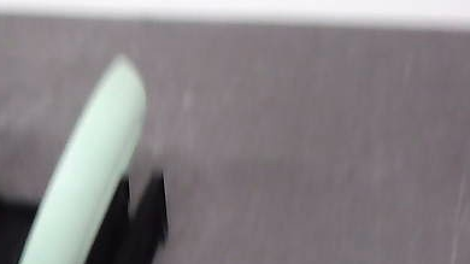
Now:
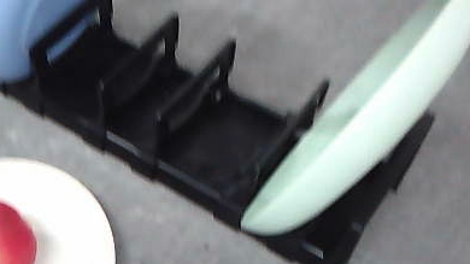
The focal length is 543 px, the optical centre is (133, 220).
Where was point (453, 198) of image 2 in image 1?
[212, 234]
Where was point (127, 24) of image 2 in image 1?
out of view
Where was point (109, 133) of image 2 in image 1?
out of view
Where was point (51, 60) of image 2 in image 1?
out of view
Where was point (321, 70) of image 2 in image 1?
hidden
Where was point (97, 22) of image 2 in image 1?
out of view
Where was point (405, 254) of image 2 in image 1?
out of view
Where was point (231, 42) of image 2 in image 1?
out of view
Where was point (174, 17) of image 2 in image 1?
out of view
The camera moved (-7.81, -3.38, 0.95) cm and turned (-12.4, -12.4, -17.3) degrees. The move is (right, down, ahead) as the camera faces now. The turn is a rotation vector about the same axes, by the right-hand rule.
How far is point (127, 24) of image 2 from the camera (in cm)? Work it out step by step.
Match in image 1: out of view, so can't triangulate
Estimated depth ~ 58.0 cm
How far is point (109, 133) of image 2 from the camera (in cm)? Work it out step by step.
Match in image 1: out of view, so can't triangulate
Estimated depth ~ 46.9 cm
